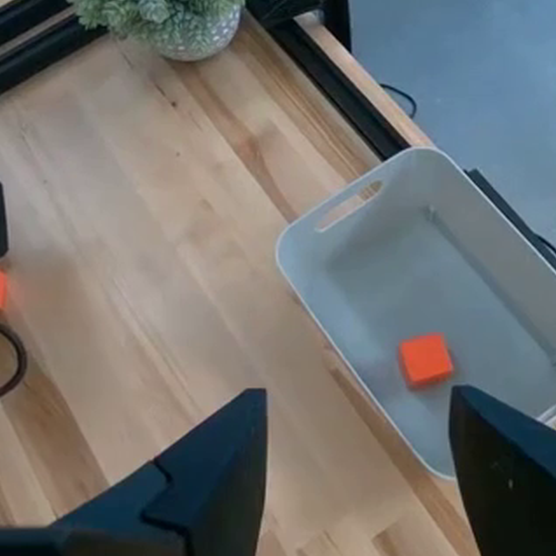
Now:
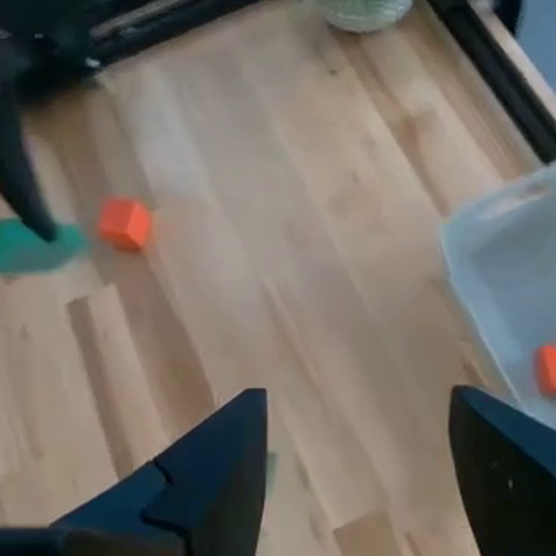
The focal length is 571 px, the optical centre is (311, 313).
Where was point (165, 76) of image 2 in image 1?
[7, 128]
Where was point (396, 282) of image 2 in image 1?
[257, 302]
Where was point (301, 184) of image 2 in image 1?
[154, 219]
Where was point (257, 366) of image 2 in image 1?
[132, 408]
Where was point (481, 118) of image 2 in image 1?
[321, 128]
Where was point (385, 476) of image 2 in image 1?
[270, 496]
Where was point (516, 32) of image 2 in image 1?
[349, 40]
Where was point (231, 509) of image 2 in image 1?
on the gripper
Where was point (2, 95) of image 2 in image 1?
moved
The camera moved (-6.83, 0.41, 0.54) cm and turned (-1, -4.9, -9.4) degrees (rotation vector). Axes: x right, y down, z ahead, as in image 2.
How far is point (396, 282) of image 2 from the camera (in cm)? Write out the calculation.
Same point in image 1: (257, 302)
Lens distortion: small
Without the rotation = (257, 302) rotated by (1, 4.9, 9.4) degrees = (309, 287)
Parallax in x = 309 − 396 = -87 px
Pixels from centre = 309 − 311 = -2 px
Depth = (focal length × move right − pixels from centre × move ahead) / parallax = (571 × (-6.83) − (-2) × 0.54) / (-87) = (-3899.93 − (-1.08)) / (-87) = -3898.85 / (-87) = 44.8 cm
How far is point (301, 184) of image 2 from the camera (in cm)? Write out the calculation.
Same point in image 1: (154, 219)
Lens distortion: small
Without the rotation = (154, 219) rotated by (1, 4.9, 9.4) degrees = (223, 190)
Parallax in x = 223 − 301 = -78 px
Pixels from centre = 223 − 311 = -88 px
Depth = (focal length × move right − pixels from centre × move ahead) / parallax = (571 × (-6.83) − (-88) × 0.54) / (-78) = (-3899.93 − (-47.52)) / (-78) = -3852.41 / (-78) = 49.4 cm
